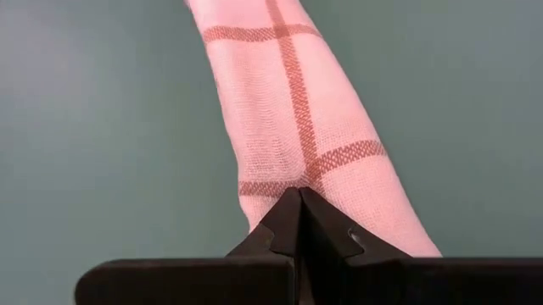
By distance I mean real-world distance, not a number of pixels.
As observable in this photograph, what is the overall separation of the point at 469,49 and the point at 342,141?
0.248 ft

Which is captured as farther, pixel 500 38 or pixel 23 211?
pixel 23 211

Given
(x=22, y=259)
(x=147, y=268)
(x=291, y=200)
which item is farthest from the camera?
(x=22, y=259)

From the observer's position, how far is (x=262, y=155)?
108 millimetres

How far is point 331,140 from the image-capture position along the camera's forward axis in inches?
4.12

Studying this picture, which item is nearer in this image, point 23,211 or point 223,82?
point 223,82

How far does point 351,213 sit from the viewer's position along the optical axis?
95mm

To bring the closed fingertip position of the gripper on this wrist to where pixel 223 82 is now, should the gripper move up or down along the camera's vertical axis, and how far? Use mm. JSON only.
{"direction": "up", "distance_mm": 50}

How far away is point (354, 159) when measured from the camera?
0.101 meters

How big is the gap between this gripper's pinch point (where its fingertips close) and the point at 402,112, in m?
0.060

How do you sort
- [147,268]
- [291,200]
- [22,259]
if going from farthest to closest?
[22,259]
[291,200]
[147,268]

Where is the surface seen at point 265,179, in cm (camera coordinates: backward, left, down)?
(-10.5, 0.3, 0.9)

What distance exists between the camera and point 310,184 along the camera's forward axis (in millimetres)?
103

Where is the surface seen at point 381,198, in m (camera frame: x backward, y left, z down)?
(-0.097, -0.038, 0.015)

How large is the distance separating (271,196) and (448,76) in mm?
92

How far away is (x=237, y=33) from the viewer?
0.397 ft

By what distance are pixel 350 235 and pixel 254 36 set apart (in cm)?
9.5

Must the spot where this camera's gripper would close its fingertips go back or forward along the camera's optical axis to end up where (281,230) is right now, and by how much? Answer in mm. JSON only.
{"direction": "back", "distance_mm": 39}

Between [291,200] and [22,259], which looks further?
[22,259]

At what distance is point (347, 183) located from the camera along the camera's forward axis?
0.324 ft

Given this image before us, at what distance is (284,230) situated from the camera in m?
0.071

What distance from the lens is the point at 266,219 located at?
3.07 inches

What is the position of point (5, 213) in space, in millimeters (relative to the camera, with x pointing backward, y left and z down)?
(-164, 162, 35)

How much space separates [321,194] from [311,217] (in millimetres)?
19

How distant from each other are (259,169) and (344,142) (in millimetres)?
34

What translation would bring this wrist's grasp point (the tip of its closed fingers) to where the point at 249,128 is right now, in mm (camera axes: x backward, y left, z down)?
(-1, 20, -30)
